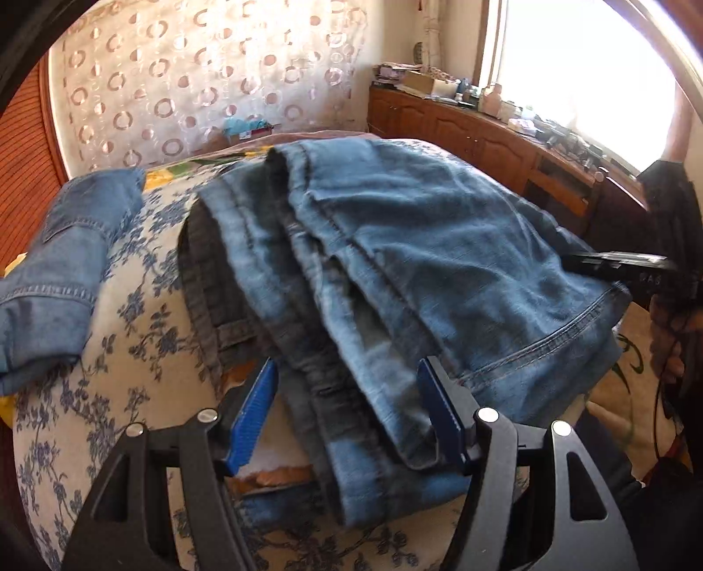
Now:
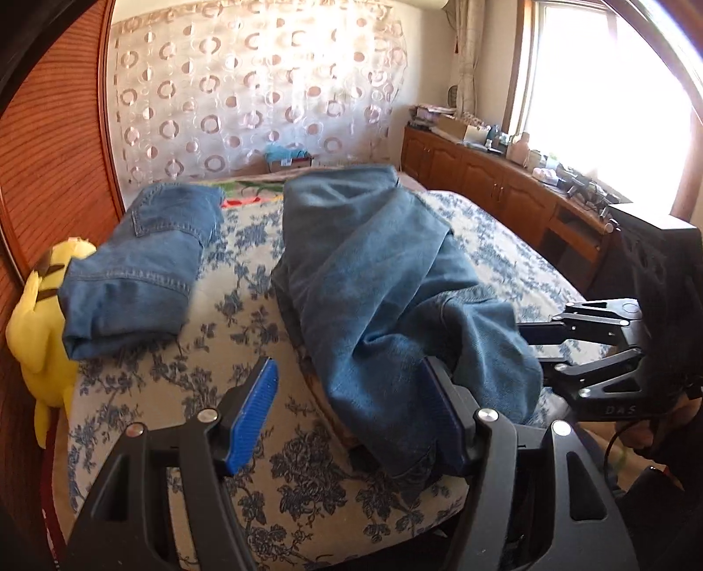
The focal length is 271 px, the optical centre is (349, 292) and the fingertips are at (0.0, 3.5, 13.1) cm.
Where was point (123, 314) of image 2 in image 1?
[24, 340]
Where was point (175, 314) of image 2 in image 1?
[73, 330]
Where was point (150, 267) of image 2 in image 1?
[46, 278]
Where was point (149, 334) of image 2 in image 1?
[50, 358]
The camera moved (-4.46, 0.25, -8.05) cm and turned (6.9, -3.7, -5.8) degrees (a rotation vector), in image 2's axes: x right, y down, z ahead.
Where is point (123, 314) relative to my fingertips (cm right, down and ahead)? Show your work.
Same point in image 1: (24, 340)
Lens distortion: too large to triangulate
Depth by eye ≈ 17.1 cm
Right of the camera ≈ -19.4 cm
Down from the camera ≈ 1.9 cm
From the fingertips = (right, down, depth) - fingertips = (-19.4, 1.9, 17.1) - (0.0, 3.5, 13.1) = (-19.4, -1.6, 4.0) cm
Between the fingers? no
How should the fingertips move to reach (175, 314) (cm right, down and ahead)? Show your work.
Same point in image 1: (73, 330)
Lens distortion: too large to triangulate
Depth by eye ≈ 21.2 cm
Right of the camera ≈ -16.0 cm
Down from the camera ≈ 2.1 cm
From the fingertips = (right, down, depth) - fingertips = (-16.0, 2.1, 21.2) - (0.0, 3.5, 13.1) = (-16.0, -1.4, 8.1) cm
Between the fingers? no
